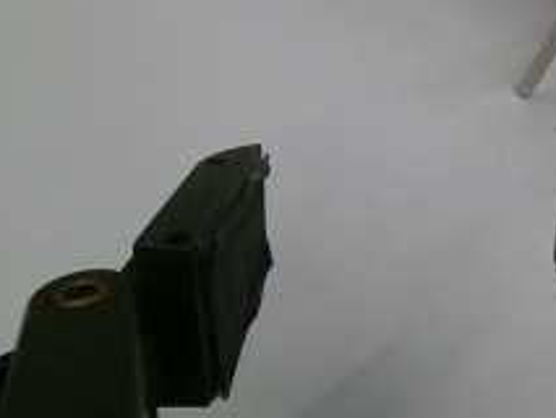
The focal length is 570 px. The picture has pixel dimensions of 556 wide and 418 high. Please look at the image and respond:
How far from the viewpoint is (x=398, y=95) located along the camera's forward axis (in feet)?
0.658

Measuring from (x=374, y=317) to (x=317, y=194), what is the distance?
0.043 metres

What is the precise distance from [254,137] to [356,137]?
3.3cm

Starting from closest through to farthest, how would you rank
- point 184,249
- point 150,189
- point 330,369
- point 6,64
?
point 184,249 → point 330,369 → point 150,189 → point 6,64

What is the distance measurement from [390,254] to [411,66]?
0.087 meters

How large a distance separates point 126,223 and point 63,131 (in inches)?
1.60

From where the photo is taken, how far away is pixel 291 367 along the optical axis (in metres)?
0.141

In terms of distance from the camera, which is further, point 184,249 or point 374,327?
point 374,327

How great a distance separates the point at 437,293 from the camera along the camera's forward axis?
15.3 cm

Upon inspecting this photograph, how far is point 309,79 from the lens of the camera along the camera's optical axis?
20.4 cm

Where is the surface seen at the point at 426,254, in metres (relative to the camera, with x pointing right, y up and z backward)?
(0.043, -0.013, -0.161)

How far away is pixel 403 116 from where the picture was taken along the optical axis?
7.67 inches

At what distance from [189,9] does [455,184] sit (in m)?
0.124

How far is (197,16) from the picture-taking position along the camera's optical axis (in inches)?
8.73

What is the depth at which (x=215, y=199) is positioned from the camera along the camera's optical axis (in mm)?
86

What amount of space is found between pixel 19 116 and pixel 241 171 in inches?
4.71

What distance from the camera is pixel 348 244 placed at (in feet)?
0.534

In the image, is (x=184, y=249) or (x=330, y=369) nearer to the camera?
(x=184, y=249)

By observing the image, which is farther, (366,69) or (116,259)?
(366,69)

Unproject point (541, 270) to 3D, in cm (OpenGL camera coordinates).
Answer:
(7.8, -1.8, -15.8)

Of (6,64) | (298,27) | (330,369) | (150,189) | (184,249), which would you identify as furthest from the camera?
(298,27)

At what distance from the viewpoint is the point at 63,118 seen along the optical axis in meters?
0.188

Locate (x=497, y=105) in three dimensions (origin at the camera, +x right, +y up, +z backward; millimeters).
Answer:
(82, 38, -200)
